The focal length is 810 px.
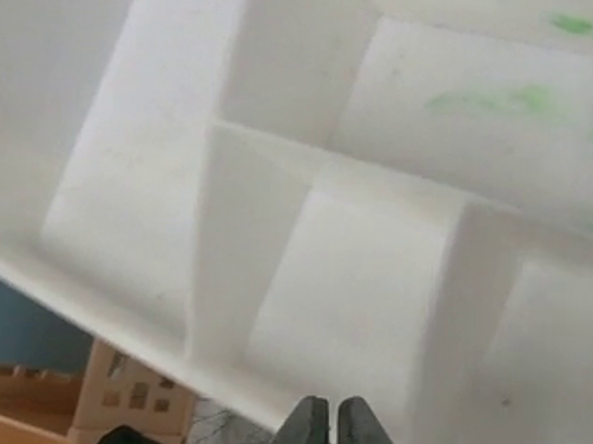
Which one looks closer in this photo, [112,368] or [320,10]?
[320,10]

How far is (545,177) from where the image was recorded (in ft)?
0.60

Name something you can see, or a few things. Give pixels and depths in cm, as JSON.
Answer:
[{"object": "white tray", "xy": [155, 142], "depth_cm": 24.6}]

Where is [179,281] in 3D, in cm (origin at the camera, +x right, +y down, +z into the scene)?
(-3.2, 1.7, 22.4)

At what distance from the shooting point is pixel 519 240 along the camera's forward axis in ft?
0.56

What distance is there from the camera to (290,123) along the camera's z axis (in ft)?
0.66

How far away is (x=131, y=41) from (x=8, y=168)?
2.16 inches

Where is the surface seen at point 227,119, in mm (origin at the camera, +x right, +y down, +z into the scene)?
(-15, -22, 185)

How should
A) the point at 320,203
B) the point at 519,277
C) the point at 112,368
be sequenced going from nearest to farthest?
the point at 519,277, the point at 320,203, the point at 112,368

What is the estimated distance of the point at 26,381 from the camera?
1.490 ft

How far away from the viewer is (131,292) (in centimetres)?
23.0

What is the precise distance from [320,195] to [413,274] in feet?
0.11

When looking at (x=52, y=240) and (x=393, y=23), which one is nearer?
(x=393, y=23)

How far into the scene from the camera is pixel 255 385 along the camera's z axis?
0.630 feet

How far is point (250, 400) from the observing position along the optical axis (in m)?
0.19

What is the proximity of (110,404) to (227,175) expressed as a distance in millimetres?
251

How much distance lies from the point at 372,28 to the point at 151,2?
0.08 m

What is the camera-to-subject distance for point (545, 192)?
0.18 m
